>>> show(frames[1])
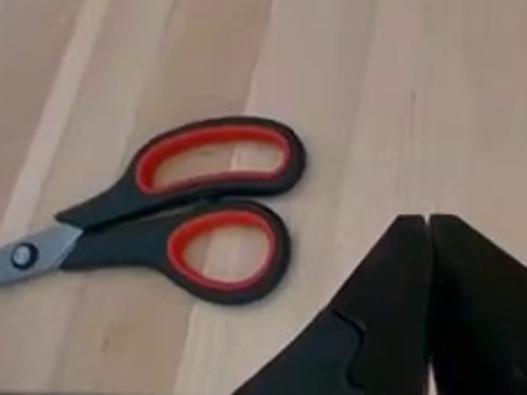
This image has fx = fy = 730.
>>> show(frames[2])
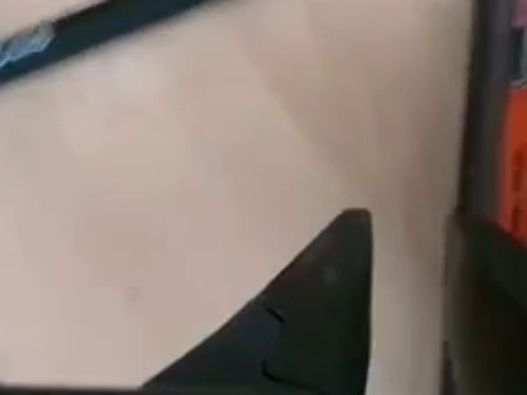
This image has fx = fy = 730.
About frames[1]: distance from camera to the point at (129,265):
29cm.
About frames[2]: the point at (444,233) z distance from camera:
18cm.
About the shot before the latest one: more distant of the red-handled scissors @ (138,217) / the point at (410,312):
The red-handled scissors @ (138,217).
